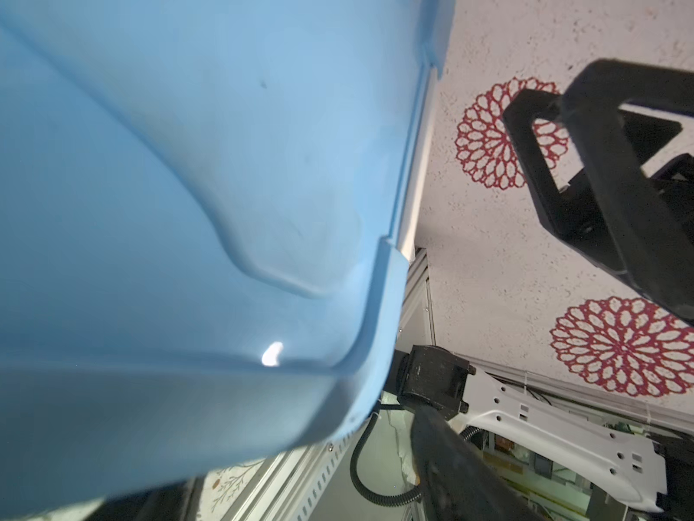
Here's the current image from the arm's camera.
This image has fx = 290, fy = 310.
Could you tell me how far apart the surface at (x=285, y=70) and the surface at (x=322, y=30) really are, in centimeters? Use a full sentence.

The Euclidean distance from the surface at (x=285, y=70) to the surface at (x=322, y=30) measures 1.8 centimeters.

What is the depth value of the surface at (x=322, y=30), in centimeters? Use a full sentence.

From the lens, the surface at (x=322, y=30) is about 6.9 centimeters away.

Give me the range from the camera to the surface at (x=636, y=333). Measure in centimeters. Use a full sentence.

The surface at (x=636, y=333) sits 58.3 centimeters from the camera.

